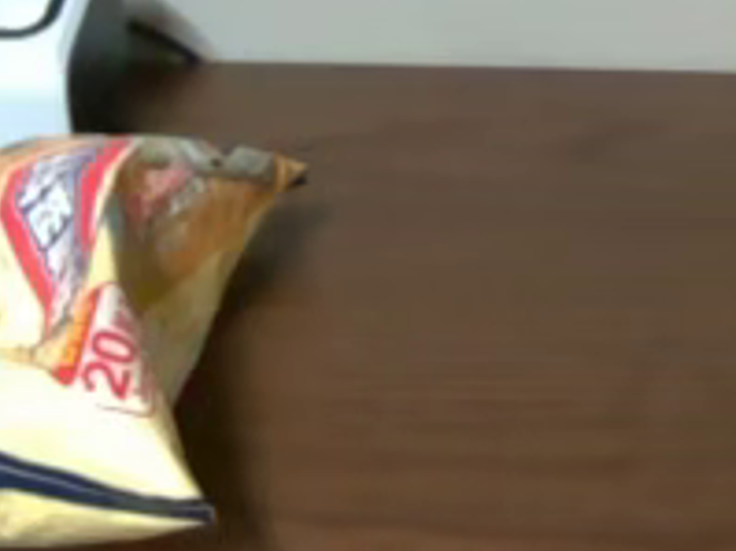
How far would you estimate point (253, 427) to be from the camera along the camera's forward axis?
38.3 centimetres

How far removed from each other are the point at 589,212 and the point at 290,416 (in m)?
0.164

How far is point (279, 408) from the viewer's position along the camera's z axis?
0.389 m

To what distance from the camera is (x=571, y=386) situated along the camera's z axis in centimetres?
38.6

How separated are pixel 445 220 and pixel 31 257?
171mm

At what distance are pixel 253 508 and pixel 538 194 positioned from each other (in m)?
0.204

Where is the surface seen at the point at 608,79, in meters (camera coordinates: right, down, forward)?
(0.122, -0.099, 0.593)

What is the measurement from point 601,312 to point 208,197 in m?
0.140

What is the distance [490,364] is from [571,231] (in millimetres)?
91

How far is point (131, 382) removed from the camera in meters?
0.307

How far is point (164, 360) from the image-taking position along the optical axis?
366 mm

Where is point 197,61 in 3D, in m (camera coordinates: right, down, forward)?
(-0.085, -0.111, 0.639)

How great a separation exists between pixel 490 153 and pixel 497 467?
21.0 centimetres

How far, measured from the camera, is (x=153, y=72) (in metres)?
0.631

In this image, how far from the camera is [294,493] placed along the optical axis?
355 millimetres

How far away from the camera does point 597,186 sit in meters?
0.500

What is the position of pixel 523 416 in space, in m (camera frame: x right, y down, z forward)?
(0.050, 0.044, 0.377)

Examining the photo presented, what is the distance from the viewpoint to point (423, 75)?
61.0 centimetres
